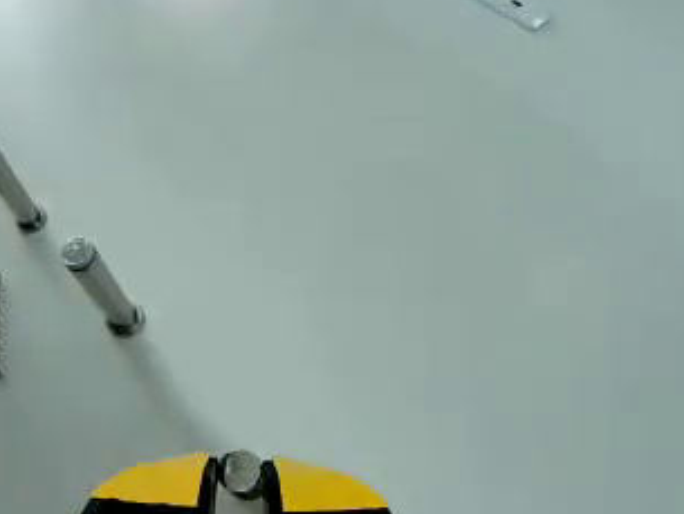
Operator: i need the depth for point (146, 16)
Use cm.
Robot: 29.6 centimetres
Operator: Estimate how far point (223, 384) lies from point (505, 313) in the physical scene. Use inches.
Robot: 5.0 inches
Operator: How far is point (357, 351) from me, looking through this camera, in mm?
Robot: 192 millimetres
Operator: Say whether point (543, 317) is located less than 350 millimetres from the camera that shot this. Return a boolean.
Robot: true
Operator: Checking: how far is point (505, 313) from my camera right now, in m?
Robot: 0.209 metres
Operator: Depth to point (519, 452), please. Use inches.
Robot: 7.0 inches
